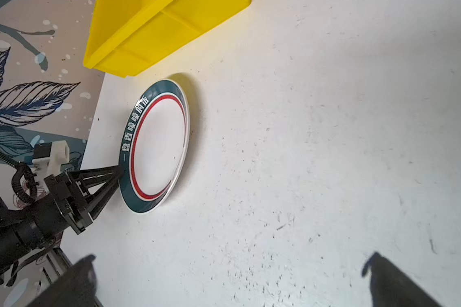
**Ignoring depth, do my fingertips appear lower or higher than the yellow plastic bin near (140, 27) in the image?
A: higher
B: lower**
B

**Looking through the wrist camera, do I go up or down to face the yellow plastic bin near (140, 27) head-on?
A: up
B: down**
A

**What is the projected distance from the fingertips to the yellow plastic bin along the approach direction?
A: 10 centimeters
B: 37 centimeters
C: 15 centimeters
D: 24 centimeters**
B

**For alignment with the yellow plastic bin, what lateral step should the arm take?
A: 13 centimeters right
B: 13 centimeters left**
B

